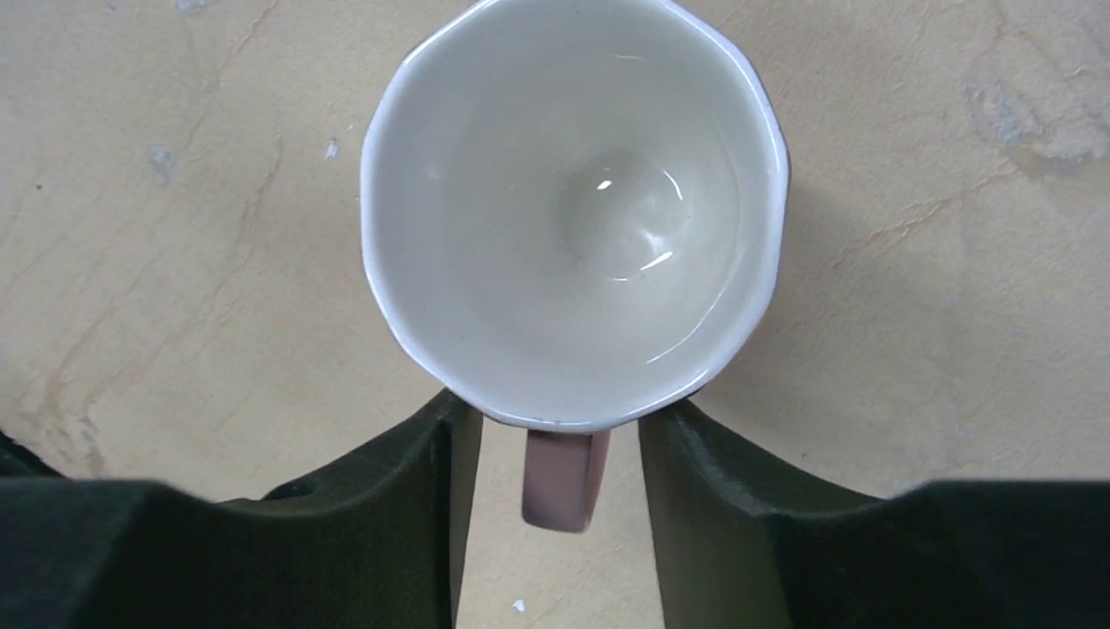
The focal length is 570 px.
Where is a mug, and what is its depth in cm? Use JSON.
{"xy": [576, 169], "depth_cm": 14.6}
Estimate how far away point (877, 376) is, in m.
0.20
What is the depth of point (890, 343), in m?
0.20
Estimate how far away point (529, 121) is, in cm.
13.0
